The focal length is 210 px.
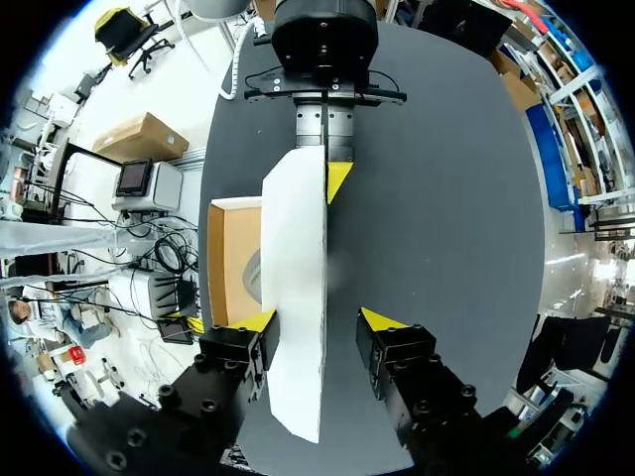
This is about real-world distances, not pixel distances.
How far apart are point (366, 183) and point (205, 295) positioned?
285mm

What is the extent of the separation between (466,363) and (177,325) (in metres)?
1.33

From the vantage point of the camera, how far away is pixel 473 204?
271 mm

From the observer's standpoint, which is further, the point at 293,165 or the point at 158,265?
the point at 158,265

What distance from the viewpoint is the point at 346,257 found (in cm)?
27.2

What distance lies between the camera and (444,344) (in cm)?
26.5

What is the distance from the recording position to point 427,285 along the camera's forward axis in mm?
269

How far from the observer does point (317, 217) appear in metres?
0.13

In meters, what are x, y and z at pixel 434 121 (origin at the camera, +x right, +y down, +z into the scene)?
(0.195, -0.200, 0.276)

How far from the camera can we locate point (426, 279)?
269mm

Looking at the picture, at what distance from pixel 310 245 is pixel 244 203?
0.18 metres

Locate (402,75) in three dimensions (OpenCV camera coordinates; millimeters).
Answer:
(154, -305, 279)

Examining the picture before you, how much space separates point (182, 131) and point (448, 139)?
4.920ft

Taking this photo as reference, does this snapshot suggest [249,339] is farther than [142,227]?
No

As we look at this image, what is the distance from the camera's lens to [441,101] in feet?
0.91

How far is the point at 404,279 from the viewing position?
270 millimetres

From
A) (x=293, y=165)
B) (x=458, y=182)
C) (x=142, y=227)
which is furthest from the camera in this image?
(x=142, y=227)

